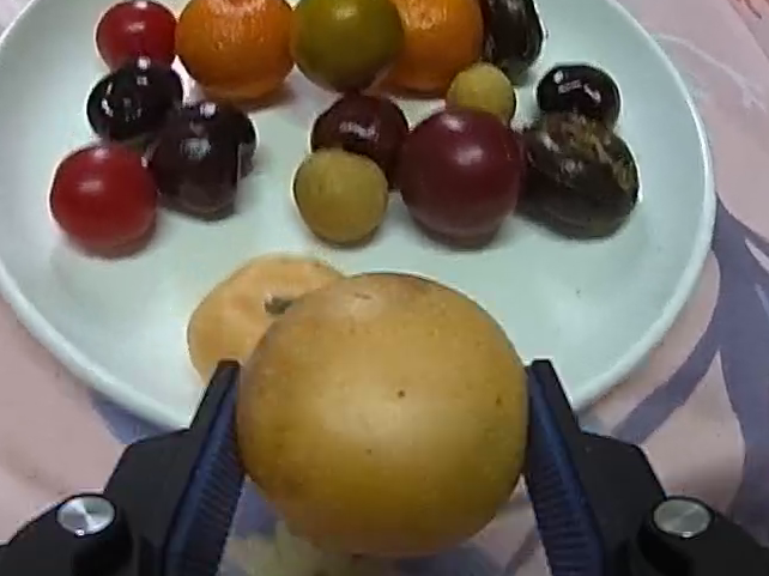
Input: If the gripper fingers can only open to 0.078 m, is the round tan fruit located at <382, 412> narrow enough to fit between them?
[A] Yes
[B] No
Output: A
Input: The white plate located at <47, 268> needs to end up where the round tan fruit located at <382, 412> is; how far left/right, up/down and forward/back should it go by the camera's axes?
[A] right: 0.098 m, down: 0.007 m, back: 0.101 m
[B] left: 0.098 m, down: 0.007 m, back: 0.101 m
Output: A
